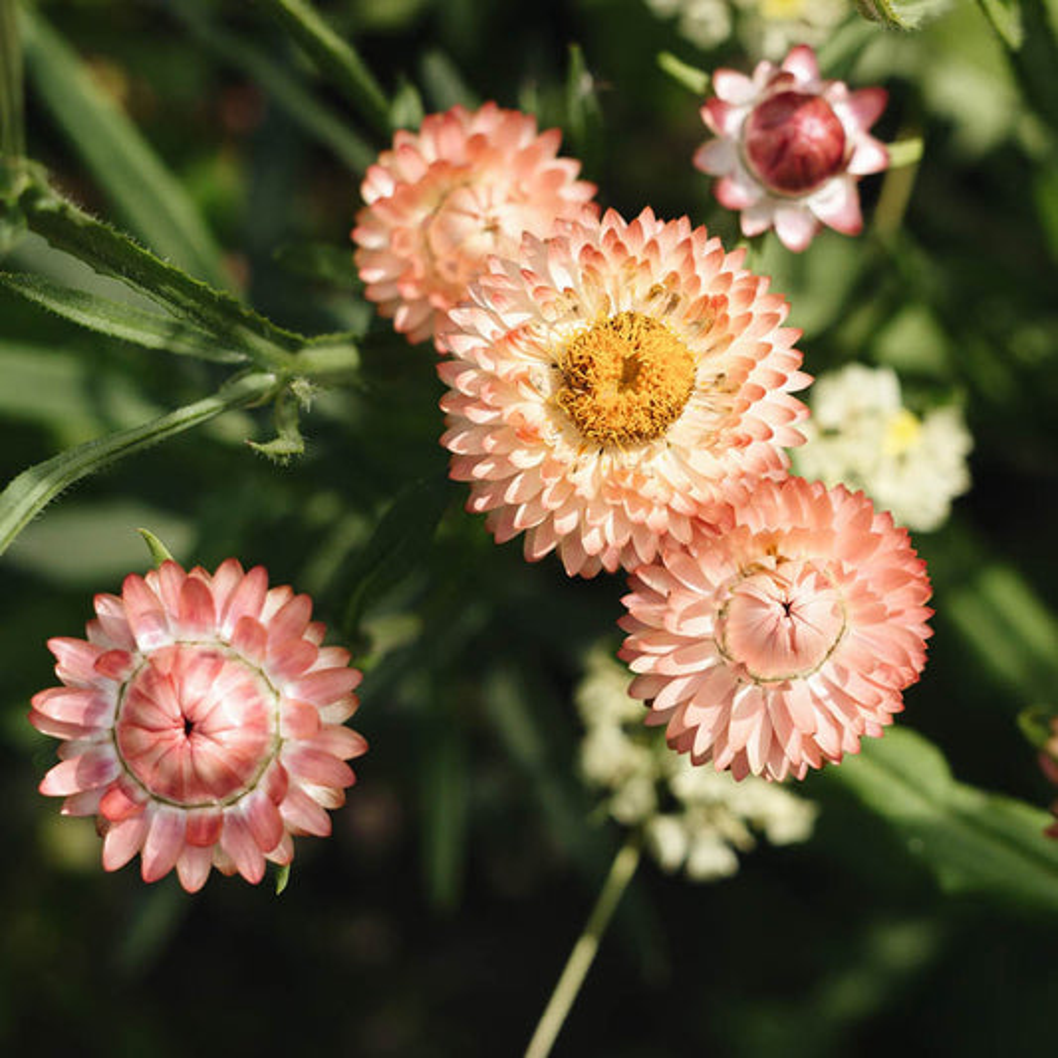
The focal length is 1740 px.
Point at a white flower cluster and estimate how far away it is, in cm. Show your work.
Position in the image: (675, 785)
Edges: (576, 703), (785, 844)
Apparent size = √((785 − 576)² + (844 − 703)²) = 252 px
True size ≈ 4.0 cm
Distance from the camera = focal length × true size / apparent size = 1740 × 4.0 / 252 = 27.6 cm
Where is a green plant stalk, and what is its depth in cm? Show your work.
Position in the image: (155, 278)
Edges: (20, 197), (290, 358)
Apparent size = √((290 − 20)² + (358 − 197)²) = 314 px
True size ≈ 3.9 cm
Distance from the camera = focal length × true size / apparent size = 1740 × 3.9 / 314 = 21.6 cm
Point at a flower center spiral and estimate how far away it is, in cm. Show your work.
Position in the image: (197, 725)
Edges: (181, 644), (211, 802)
Apparent size = √((211 − 181)² + (802 − 644)²) = 161 px
True size ≈ 1.9 cm
Distance from the camera = focal length × true size / apparent size = 1740 × 1.9 / 161 = 20.5 cm
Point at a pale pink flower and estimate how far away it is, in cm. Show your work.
Position in the image: (618, 388)
Edges: (459, 479), (777, 296)
Apparent size = √((777 − 459)² + (479 − 296)²) = 367 px
True size ≈ 4.4 cm
Distance from the camera = focal length × true size / apparent size = 1740 × 4.4 / 367 = 20.9 cm
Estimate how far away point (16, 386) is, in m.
0.308
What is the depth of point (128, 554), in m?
0.331
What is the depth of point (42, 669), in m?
0.327
